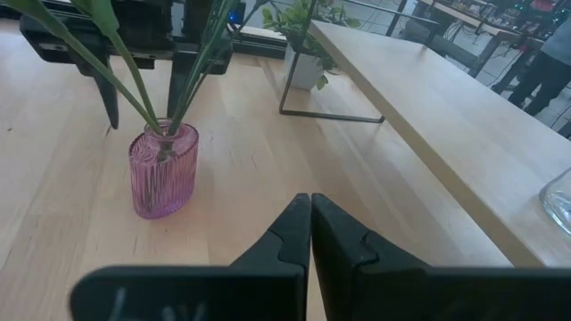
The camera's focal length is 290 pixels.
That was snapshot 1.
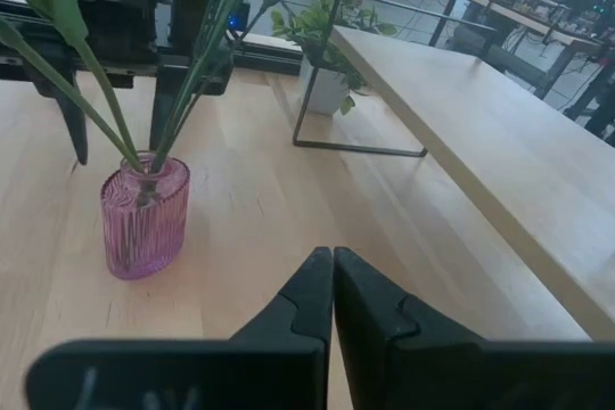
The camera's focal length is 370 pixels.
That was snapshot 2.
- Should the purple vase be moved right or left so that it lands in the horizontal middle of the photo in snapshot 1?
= right
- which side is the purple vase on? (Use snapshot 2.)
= left
